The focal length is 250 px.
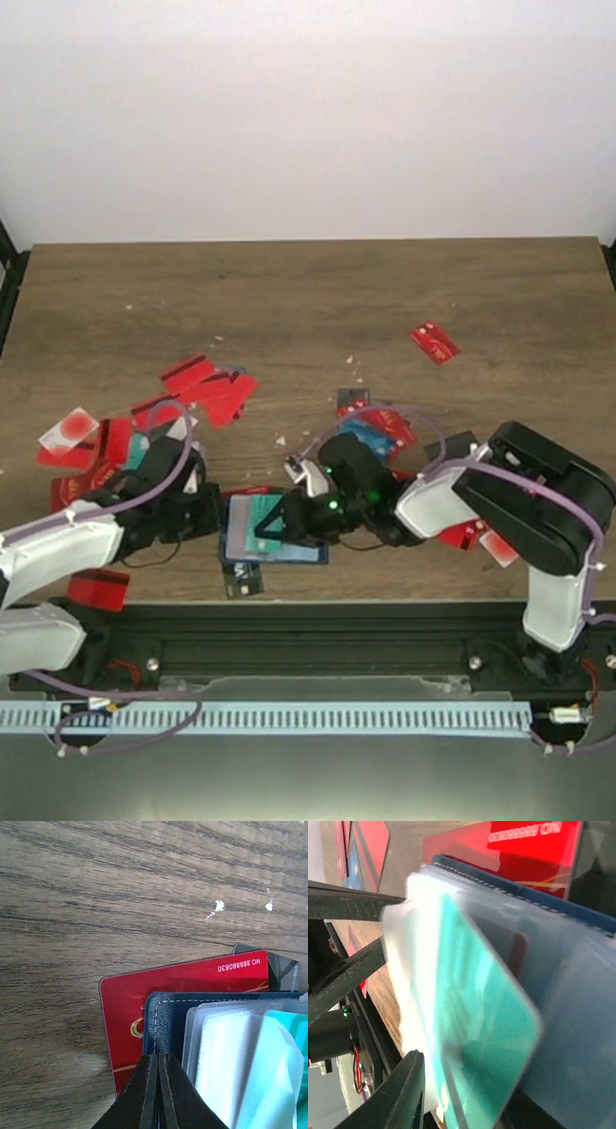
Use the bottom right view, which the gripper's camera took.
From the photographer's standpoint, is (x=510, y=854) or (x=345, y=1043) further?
(x=345, y=1043)

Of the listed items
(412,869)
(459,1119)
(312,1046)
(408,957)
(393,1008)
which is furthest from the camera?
(312,1046)

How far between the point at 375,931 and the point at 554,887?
0.178m

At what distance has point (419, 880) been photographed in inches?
3.75

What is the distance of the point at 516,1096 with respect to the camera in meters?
0.061

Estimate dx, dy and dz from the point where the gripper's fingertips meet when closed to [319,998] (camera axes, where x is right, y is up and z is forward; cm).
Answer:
(-6.2, 2.3, 1.7)

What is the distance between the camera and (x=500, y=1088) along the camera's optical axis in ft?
0.214

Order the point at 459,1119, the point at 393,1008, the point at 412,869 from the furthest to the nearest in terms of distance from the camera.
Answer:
the point at 393,1008
the point at 412,869
the point at 459,1119

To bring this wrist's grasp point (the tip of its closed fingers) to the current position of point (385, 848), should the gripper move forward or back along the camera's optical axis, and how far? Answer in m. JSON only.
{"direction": "forward", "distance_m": 0.073}

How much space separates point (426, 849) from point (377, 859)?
3.18 inches

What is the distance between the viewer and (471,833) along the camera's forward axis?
3.68 inches

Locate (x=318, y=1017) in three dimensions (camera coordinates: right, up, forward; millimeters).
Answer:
(-69, -20, 114)

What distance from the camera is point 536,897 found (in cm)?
7.4

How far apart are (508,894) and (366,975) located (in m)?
0.076

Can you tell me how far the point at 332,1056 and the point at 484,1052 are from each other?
1.022 feet

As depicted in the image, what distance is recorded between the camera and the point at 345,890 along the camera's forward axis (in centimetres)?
11.2

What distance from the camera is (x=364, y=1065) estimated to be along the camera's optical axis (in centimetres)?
30.5

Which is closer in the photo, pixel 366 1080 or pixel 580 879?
pixel 580 879

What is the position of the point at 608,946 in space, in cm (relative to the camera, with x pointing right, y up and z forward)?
(3.1, 0.6, 5.5)

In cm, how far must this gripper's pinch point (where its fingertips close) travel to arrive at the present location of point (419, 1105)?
1.8

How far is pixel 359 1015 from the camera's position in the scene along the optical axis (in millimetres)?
312

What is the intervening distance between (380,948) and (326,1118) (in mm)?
3596

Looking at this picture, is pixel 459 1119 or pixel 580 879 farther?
pixel 459 1119

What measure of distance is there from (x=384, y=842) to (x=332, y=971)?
9.9cm

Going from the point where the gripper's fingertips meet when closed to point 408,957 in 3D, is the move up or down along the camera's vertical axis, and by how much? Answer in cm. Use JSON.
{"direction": "up", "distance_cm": 4.2}

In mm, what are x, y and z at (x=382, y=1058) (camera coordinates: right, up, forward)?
(-84, -89, 261)

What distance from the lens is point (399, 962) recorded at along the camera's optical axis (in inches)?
4.39
